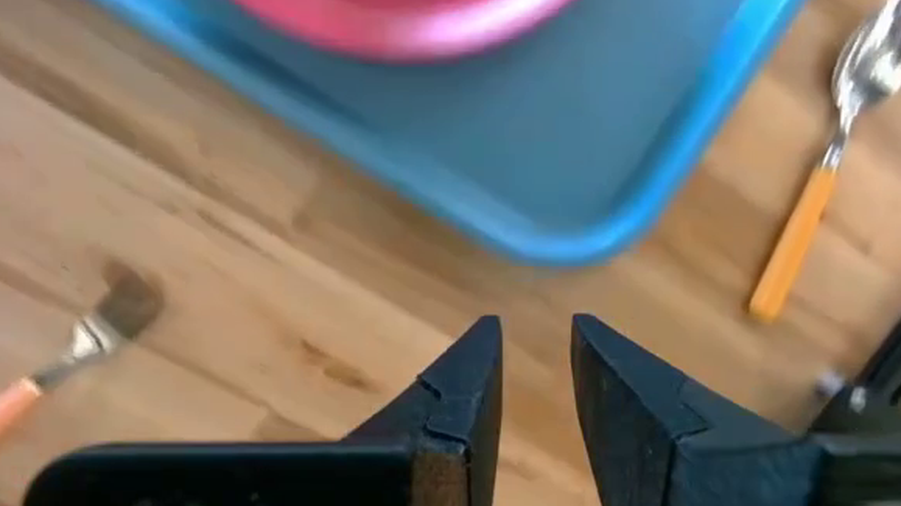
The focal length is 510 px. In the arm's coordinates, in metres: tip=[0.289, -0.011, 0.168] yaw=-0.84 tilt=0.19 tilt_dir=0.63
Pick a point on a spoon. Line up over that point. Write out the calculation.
Spoon: pixel (876, 64)
Going straight down, the gripper lands at: (505, 229)
Error right in the image: about 0.212 m
Error up in the image: about 0.093 m
Image right, in the arm's axes = (cos(yaw), sin(yaw)) = (cos(-0.84), sin(-0.84)) = (0.667, -0.745)
Image up, in the arm's axes = (-sin(yaw), cos(yaw)) = (0.745, 0.667)
Move = error right * image right + error up * image up = 0.212 * (0.667, -0.745) + 0.093 * (0.745, 0.667) = (0.211, -0.096) m
New position = tip + move = (0.289, -0.011) + (0.211, -0.096) = (0.500, -0.107) m
Distance to move = sqrt(0.211^2 + (-0.096)^2) = 0.232 m
Lined up before moving (within 0.02 m)? 0.232 >= 0.02, so no
